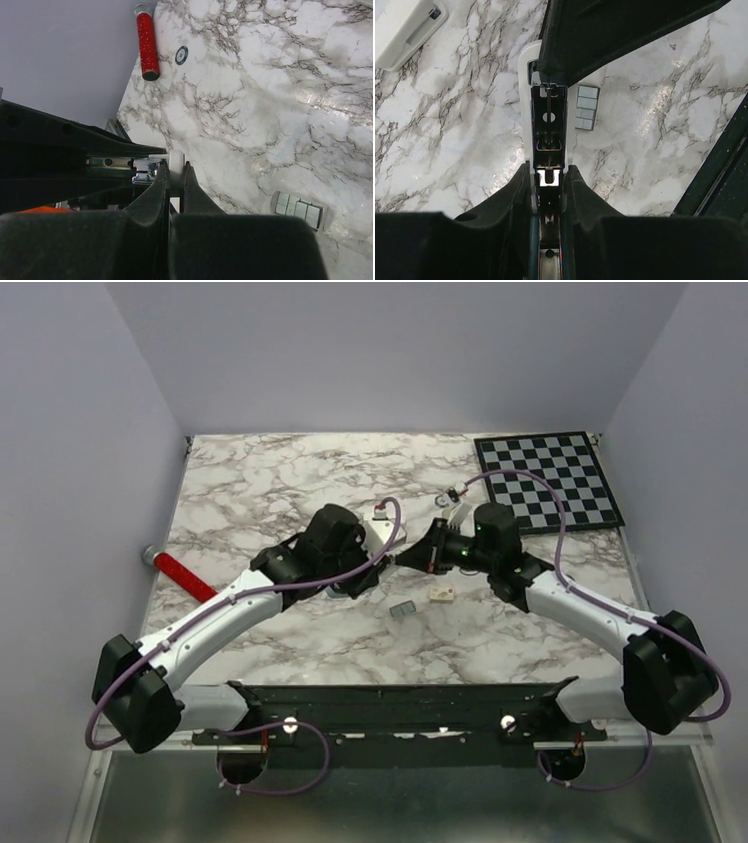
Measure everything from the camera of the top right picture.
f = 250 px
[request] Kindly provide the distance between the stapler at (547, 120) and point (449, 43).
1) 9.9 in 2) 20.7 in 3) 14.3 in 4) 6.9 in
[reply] 1
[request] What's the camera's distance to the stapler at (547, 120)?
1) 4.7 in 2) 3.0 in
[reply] 1
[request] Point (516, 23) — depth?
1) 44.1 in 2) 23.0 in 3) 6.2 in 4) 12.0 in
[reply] 4
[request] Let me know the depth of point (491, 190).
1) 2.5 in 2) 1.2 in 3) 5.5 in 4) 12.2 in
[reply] 4
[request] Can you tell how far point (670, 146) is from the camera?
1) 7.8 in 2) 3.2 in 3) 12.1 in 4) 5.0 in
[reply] 3
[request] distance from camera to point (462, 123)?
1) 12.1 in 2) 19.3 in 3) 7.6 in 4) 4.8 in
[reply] 1
